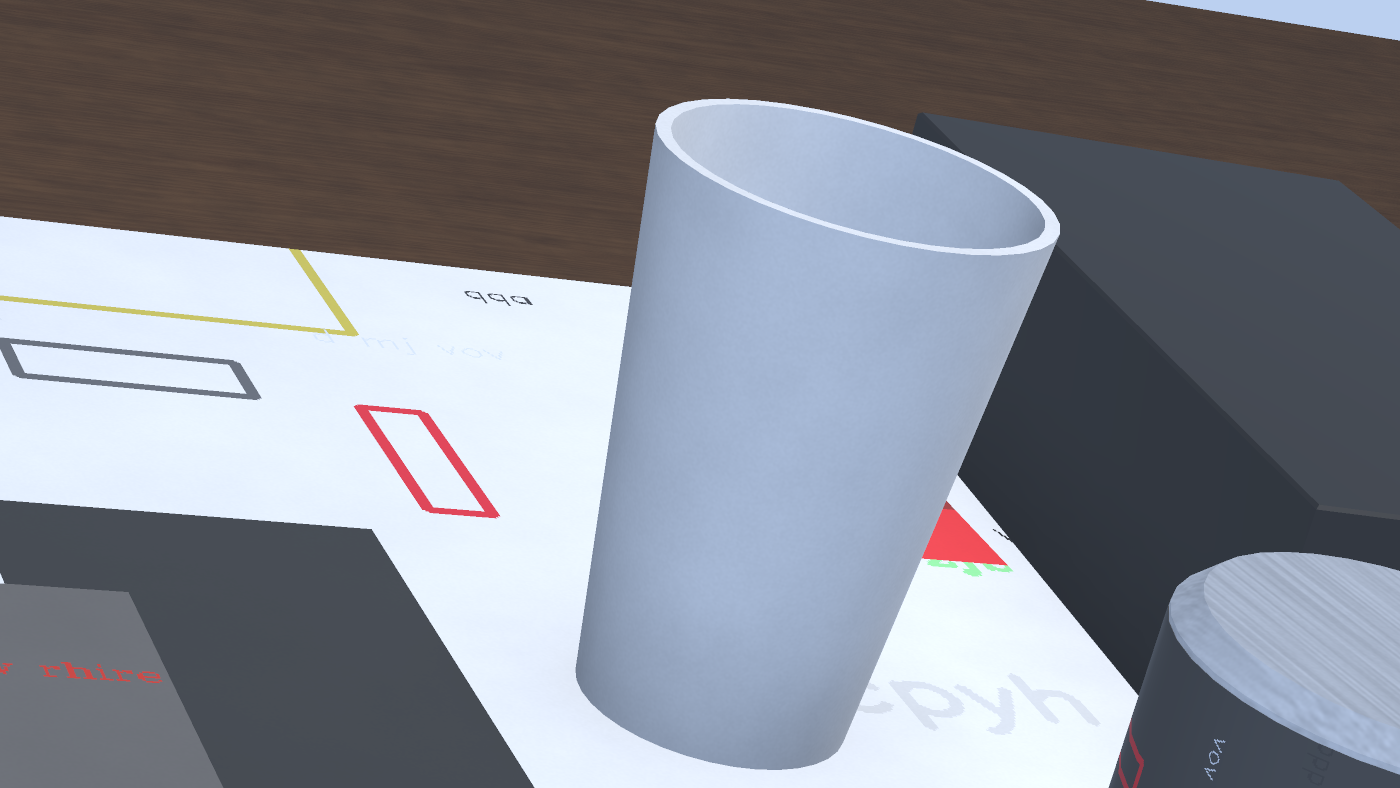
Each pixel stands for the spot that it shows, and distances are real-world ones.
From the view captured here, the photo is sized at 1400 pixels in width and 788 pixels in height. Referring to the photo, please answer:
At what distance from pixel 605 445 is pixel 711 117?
153 mm

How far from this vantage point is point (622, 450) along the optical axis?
70.0 centimetres

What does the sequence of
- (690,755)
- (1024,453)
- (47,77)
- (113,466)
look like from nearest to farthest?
1. (690,755)
2. (113,466)
3. (1024,453)
4. (47,77)

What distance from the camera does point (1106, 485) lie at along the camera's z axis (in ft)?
2.675

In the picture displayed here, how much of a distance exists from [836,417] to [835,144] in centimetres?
7.9

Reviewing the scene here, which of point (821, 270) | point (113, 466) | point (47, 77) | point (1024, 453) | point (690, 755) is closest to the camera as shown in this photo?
point (821, 270)

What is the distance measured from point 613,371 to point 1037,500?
11.7cm

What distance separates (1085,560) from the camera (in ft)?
2.691

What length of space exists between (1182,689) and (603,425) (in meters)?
0.342

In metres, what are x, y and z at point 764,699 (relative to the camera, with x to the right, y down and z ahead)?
(0.012, 0.059, 0.700)

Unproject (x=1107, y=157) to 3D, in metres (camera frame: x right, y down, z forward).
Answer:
(0.106, -0.062, 0.943)

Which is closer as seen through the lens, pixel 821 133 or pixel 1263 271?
pixel 821 133

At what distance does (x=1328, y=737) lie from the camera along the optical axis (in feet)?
1.692

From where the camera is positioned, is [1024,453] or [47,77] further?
[47,77]

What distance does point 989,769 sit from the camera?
0.736 meters

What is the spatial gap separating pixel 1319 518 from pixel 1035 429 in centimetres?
13.2

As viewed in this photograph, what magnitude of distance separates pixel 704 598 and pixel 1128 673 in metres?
0.141

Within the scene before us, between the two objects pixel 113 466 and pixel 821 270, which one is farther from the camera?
pixel 113 466

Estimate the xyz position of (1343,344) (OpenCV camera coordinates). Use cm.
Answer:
(14.9, -1.1, 83.9)

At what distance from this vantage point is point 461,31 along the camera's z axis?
15.239ft

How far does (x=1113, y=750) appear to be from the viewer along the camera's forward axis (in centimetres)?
76.0

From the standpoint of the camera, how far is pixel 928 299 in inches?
26.16

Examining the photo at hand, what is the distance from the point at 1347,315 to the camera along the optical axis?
0.862 m
